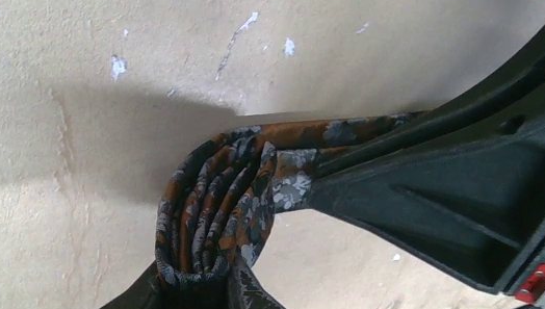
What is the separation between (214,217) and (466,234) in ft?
0.343

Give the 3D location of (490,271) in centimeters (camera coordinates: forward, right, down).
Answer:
(17.9, 8.4, 4.5)

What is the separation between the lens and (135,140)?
175mm

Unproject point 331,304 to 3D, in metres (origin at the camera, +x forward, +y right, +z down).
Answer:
(0.280, 0.036, 0.094)

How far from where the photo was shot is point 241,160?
6.76 inches

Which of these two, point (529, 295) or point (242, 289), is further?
point (529, 295)

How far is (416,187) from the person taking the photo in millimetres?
180

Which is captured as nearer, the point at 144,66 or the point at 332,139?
the point at 144,66

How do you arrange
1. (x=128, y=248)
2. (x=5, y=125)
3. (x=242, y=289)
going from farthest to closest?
(x=128, y=248)
(x=5, y=125)
(x=242, y=289)

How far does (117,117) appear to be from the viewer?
16.7cm

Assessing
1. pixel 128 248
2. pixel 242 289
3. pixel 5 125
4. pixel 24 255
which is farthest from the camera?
pixel 128 248

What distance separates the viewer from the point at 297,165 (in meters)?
0.182

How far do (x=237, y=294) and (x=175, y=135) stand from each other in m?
0.094

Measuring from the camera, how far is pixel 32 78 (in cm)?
14.8

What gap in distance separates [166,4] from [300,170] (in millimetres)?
80

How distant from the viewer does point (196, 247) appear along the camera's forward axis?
134 mm

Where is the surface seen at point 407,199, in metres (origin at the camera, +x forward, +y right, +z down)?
(0.183, 0.053, 0.018)

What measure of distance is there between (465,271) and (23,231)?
17.7 centimetres

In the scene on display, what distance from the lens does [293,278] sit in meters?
0.253

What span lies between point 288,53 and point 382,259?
154mm

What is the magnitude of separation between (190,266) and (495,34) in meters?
0.203

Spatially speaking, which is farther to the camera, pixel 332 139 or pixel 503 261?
pixel 332 139

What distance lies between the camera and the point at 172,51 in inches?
6.60
